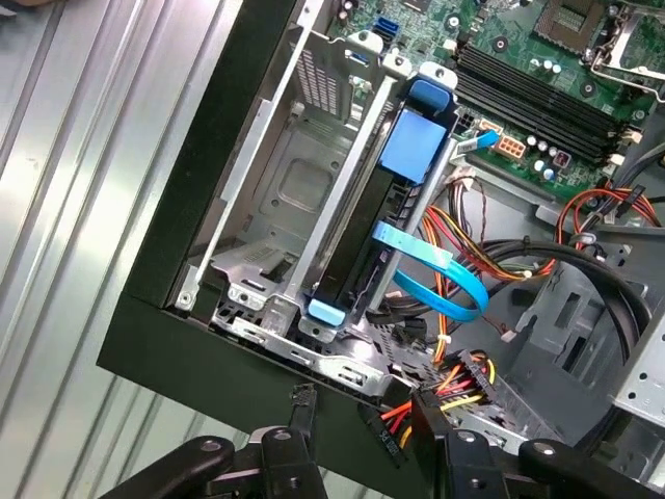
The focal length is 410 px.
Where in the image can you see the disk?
(366,241)

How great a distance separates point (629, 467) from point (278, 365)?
18.2 cm

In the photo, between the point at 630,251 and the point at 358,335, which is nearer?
the point at 358,335

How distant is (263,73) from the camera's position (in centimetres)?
16.1

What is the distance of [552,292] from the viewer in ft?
0.933

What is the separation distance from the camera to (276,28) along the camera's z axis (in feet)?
0.519

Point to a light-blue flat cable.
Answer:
(441, 303)

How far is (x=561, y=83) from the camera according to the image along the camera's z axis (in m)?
0.309

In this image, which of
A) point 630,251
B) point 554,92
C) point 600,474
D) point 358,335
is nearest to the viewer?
point 600,474

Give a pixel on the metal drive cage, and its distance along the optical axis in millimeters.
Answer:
(281,198), 335 millimeters

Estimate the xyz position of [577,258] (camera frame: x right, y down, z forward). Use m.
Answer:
(0.155, 0.002, 0.258)

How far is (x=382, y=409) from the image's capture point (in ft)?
0.580

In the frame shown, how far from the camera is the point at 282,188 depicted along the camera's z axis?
0.335m

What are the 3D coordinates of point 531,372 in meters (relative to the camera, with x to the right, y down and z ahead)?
(0.153, 0.091, 0.314)

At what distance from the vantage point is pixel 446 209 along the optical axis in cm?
32.9

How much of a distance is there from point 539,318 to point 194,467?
264mm

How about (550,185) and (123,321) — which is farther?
(550,185)

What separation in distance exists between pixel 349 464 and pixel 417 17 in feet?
0.993

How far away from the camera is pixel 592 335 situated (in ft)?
1.085

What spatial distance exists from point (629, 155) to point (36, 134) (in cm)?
48.1
